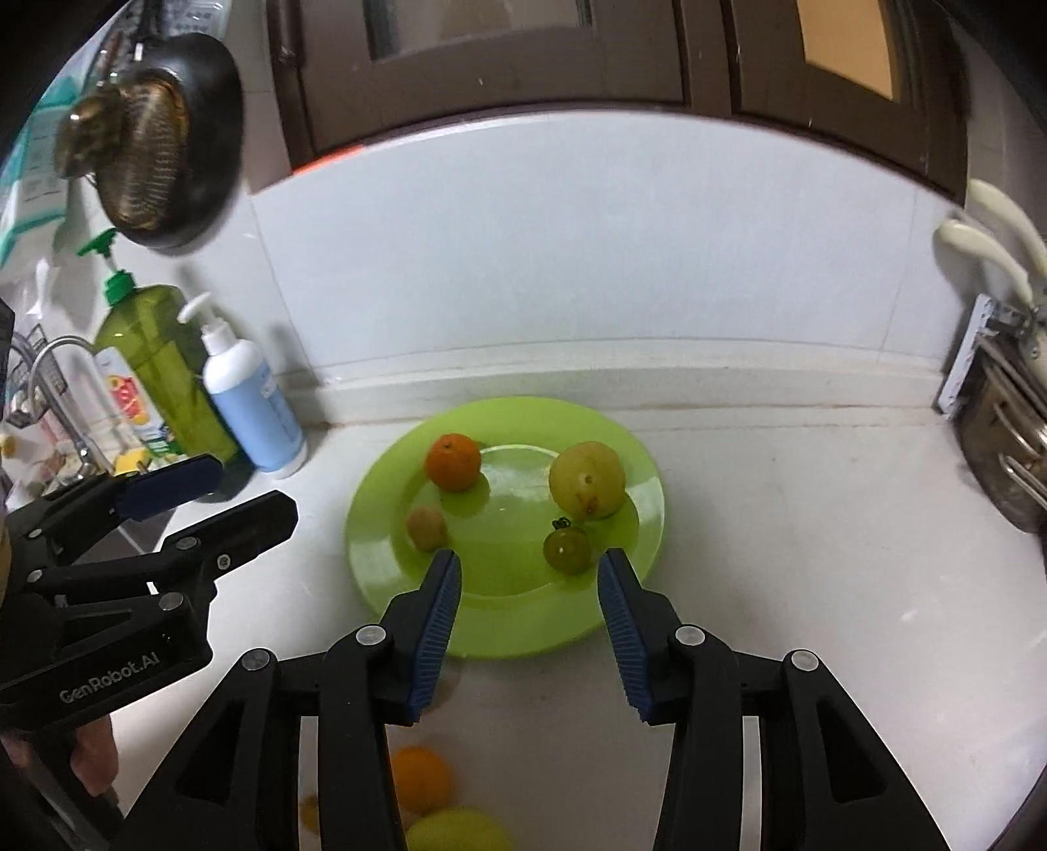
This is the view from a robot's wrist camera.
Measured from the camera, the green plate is 22.1 centimetres away.
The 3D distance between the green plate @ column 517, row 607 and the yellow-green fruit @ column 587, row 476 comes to 8.6 centimetres.
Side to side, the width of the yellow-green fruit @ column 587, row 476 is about 4.6 centimetres.
